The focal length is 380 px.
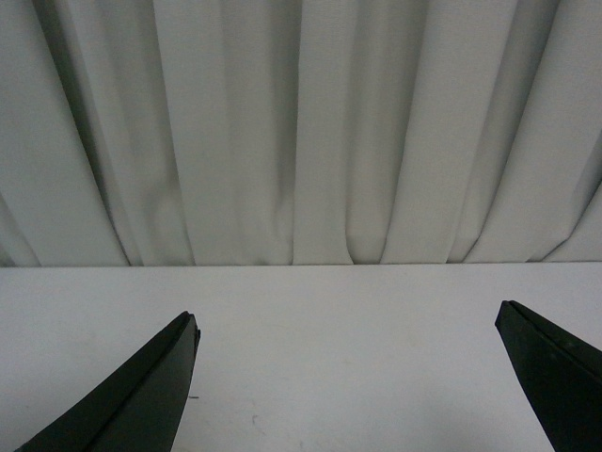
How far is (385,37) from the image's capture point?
374 mm

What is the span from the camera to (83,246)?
523 mm

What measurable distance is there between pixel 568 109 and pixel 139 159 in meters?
0.48

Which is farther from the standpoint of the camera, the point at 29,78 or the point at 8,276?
the point at 8,276

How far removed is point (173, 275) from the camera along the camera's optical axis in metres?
0.54

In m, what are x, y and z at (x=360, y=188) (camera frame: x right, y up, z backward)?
(0.074, 0.052, -0.470)

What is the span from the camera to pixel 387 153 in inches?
17.49

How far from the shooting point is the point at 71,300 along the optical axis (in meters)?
0.49

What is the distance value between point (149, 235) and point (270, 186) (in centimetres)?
18.6

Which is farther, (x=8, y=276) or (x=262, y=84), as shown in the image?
(x=8, y=276)

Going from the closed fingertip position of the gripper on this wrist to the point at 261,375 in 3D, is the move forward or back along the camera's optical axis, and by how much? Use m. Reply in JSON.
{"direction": "forward", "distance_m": 0.288}

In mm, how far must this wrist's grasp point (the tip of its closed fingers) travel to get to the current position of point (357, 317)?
376

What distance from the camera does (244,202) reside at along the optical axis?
1.561 ft

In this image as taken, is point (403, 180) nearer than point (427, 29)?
No

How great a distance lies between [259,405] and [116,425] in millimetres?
319

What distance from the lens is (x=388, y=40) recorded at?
376mm

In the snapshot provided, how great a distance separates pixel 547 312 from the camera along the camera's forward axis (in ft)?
1.54

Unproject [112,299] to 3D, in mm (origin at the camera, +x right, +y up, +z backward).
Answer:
(-250, -92, -492)

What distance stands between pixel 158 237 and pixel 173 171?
0.11 metres

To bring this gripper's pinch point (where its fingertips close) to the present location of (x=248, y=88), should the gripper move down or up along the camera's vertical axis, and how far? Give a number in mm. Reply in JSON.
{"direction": "up", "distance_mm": 171}

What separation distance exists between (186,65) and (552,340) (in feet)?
1.26

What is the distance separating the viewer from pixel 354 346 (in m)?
0.42

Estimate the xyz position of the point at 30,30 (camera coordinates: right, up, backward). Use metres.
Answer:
(-0.266, 0.196, -0.365)

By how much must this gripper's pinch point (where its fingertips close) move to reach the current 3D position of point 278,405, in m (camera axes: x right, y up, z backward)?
(-0.029, -0.145, -0.258)

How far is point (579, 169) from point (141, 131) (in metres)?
0.52
